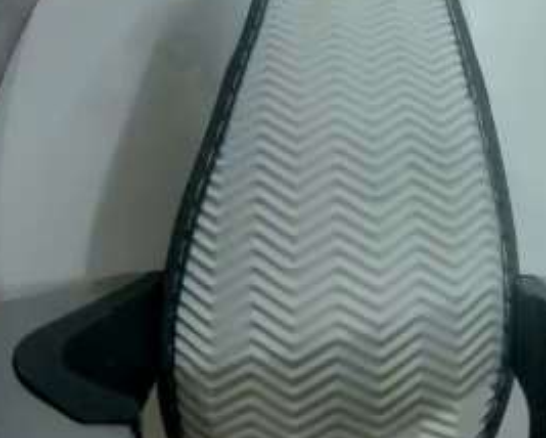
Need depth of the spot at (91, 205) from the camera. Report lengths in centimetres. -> 13.9 cm
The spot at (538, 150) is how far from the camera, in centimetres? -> 10.8 cm
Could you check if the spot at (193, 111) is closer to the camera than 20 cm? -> yes
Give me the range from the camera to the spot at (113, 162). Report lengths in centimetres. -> 14.1 cm
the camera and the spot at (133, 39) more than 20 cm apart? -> no
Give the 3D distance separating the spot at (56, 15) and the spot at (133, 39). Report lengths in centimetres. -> 8.6 cm
